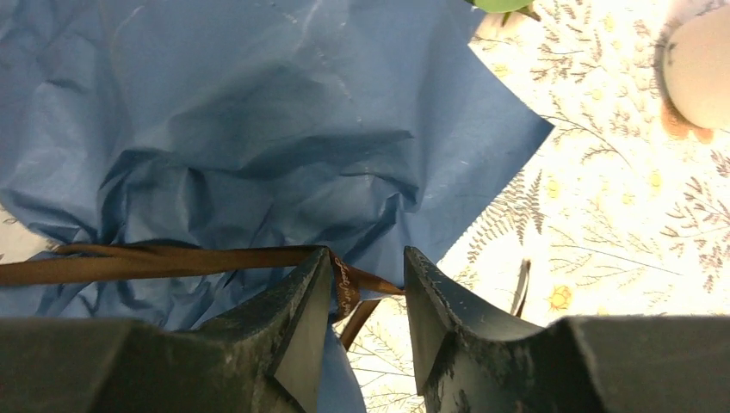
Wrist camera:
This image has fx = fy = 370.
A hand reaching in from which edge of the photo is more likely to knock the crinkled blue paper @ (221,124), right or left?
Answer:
left
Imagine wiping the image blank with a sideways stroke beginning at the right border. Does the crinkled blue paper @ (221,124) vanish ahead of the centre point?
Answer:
no
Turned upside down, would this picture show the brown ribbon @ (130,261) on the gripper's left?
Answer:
no
